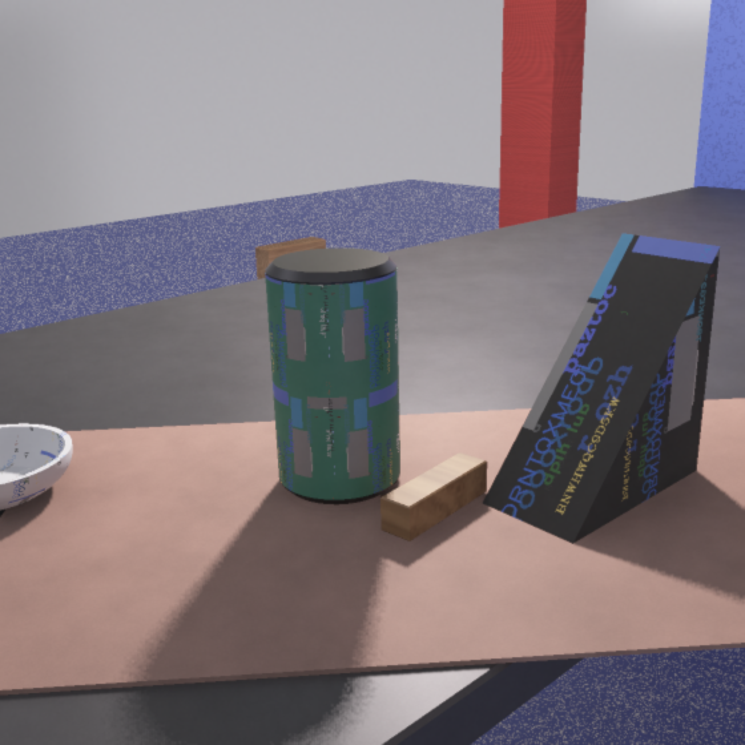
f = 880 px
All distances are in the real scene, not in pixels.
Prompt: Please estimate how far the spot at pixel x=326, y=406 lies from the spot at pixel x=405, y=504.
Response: 62 mm

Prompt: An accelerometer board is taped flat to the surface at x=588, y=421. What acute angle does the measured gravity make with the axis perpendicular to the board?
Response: 48 deg

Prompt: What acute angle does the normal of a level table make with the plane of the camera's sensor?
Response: 19 deg

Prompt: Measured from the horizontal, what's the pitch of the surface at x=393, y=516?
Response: 90 deg

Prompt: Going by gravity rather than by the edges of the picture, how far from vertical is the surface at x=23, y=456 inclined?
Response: 51 deg

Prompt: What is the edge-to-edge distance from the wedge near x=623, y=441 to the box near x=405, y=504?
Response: 5 mm

